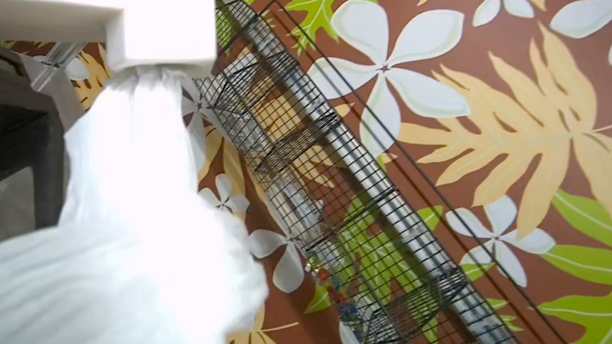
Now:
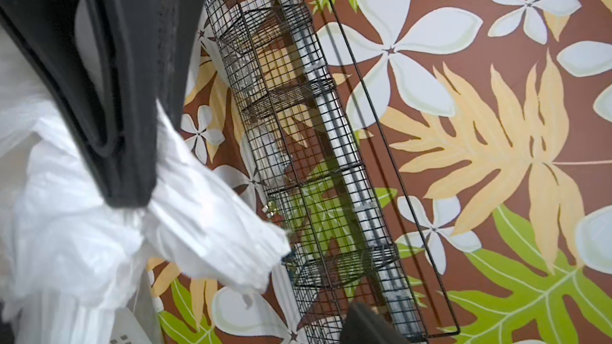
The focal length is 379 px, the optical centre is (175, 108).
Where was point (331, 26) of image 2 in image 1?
[320, 62]
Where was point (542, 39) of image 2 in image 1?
[529, 13]
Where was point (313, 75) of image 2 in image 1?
[316, 113]
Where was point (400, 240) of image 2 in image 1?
[465, 260]
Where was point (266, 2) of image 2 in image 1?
[251, 59]
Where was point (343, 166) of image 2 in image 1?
[377, 196]
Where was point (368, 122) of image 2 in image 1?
[387, 144]
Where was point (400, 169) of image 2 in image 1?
[437, 183]
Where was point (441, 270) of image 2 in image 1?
[522, 282]
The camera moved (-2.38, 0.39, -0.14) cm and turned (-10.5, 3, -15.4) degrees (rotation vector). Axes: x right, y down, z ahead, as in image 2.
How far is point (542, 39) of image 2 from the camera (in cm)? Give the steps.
Match in image 1: (529, 13)
Lens distortion: small, but non-square pixels can throw off triangulation
Depth by eye: about 49.6 cm
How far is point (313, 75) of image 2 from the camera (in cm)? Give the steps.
Match in image 1: (316, 113)
Lens distortion: small
With the camera's turn undone = (316, 113) rotated by (10.5, -3, 15.4) degrees = (298, 79)
Parallax in x = 298 - 313 = -15 px
Pixels from centre = 298 - 175 = 123 px
Depth = (focal length * move right - pixels from centre * move ahead) / parallax = (379 * (-2.38) - 123 * (-0.14)) / (-15) = (-902.02 - (-17.22)) / (-15) = -884.8 / (-15) = 59.0 cm
